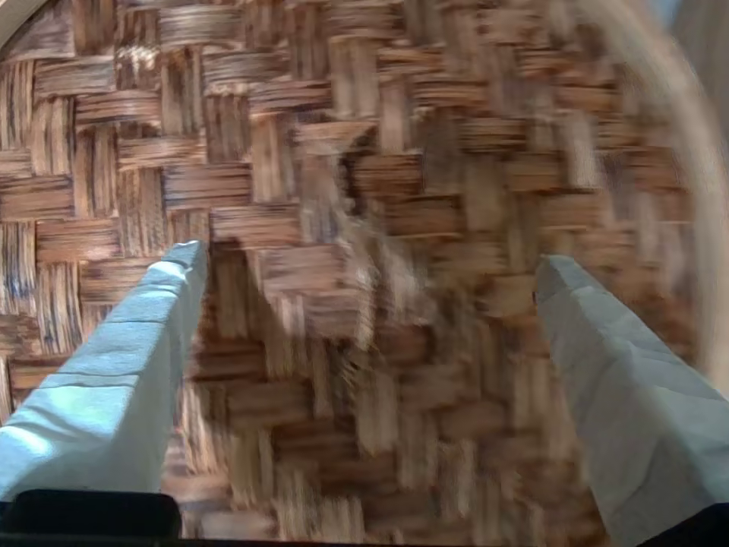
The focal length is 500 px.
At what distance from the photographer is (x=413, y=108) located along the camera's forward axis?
17.0 centimetres

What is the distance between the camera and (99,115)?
0.16 m

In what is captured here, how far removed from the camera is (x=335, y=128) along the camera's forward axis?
0.17 metres

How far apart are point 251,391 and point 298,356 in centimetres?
1.9

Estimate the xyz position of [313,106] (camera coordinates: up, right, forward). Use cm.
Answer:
(5.6, -1.7, 16.5)

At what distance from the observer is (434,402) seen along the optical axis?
170 mm

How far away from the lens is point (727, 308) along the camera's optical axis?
0.585ft

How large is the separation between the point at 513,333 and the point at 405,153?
0.07 meters

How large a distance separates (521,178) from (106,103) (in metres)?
0.14

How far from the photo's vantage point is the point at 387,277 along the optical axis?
0.547ft

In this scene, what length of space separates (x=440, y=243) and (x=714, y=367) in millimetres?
103

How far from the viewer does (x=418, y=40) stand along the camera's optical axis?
171 millimetres

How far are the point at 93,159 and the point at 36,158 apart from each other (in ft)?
0.06

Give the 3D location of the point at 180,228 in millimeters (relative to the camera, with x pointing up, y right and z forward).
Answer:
(15, -60, 158)

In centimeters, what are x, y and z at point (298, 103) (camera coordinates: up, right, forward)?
(5.7, -2.2, 16.4)

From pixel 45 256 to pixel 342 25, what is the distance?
4.91 inches

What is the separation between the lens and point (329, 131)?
165 mm

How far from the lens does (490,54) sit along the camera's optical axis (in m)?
0.18
